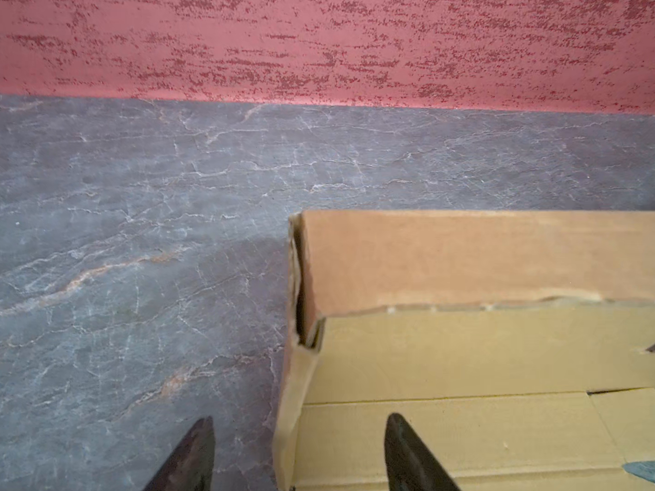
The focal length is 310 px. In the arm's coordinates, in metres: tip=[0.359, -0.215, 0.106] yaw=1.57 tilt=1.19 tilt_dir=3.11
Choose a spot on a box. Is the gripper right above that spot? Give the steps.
Box: pixel (498, 378)
Going straight down, the gripper lands at: (285, 479)
Offset right in the picture: about 0.121 m
Offset up in the picture: about 0.043 m
Picture right, in the arm's axes = (cos(yaw), sin(yaw)) = (cos(1.57), sin(1.57)) = (0.001, 1.000)
Picture up, in the arm's axes = (-sin(yaw), cos(yaw)) = (-1.000, 0.001)
Move = offset right * picture right + offset up * picture up = 0.121 * (0.001, 1.000) + 0.043 * (-1.000, 0.001) = (-0.043, 0.121) m
Goal = tip + move = (0.359, -0.215) + (-0.043, 0.121) = (0.316, -0.094) m
Distance to move = sqrt((-0.043)^2 + 0.121^2) = 0.128 m
Lined up (within 0.02 m)? 0.128 >= 0.02, so no
